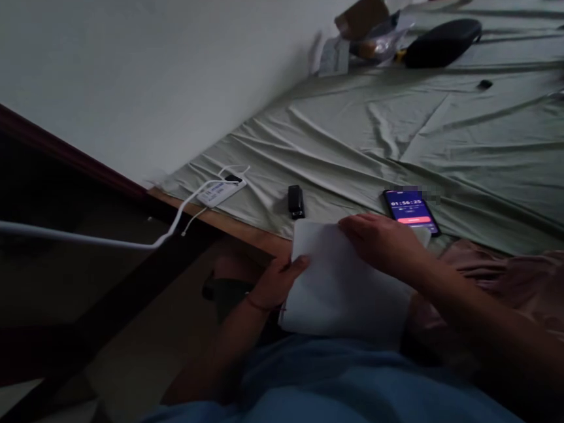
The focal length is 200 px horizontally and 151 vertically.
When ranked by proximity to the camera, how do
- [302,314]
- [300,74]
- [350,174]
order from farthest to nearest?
[300,74] → [350,174] → [302,314]

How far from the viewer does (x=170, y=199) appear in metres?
0.703

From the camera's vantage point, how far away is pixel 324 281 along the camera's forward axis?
337 millimetres

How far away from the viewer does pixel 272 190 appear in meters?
0.591

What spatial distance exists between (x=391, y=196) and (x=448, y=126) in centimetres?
37.9

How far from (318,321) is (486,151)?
0.671 metres

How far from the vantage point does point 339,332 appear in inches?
14.37

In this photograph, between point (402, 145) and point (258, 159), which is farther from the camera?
point (258, 159)

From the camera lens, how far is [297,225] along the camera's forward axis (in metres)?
0.312

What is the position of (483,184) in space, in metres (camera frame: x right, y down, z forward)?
(0.451, -0.081, 0.435)

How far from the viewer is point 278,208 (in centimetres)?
54.0

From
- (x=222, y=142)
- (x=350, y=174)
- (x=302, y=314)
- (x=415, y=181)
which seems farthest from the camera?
(x=222, y=142)

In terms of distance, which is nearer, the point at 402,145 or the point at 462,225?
the point at 462,225

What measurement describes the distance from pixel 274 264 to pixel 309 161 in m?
0.446

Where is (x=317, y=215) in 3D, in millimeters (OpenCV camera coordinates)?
(87, 13, 498)

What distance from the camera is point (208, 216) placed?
60.4 cm

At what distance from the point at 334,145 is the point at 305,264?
0.528 meters

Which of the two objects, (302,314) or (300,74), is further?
(300,74)

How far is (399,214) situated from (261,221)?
12.96 inches

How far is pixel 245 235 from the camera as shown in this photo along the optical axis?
51.2 centimetres

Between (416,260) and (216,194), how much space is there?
1.768 ft

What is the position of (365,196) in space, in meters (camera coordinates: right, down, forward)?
(0.208, -0.049, 0.502)

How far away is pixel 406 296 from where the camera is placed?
31.0 cm
